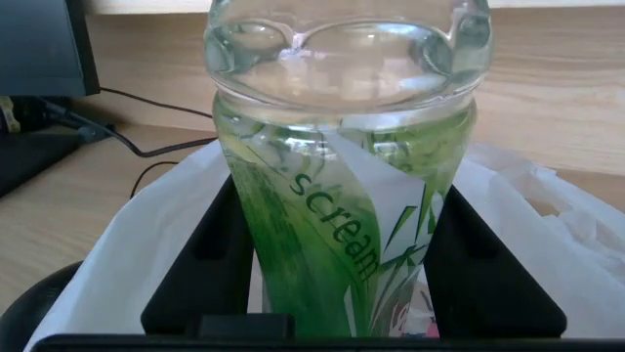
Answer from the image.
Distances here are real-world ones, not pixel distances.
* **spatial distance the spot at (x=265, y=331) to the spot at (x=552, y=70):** 345 mm.
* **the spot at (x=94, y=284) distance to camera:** 103 mm.
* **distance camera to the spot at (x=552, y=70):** 289 mm.
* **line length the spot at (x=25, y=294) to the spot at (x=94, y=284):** 133 mm.
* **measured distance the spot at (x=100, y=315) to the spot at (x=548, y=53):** 366 mm.
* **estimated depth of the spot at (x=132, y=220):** 118 mm.
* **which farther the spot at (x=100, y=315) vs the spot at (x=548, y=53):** The spot at (x=548, y=53).
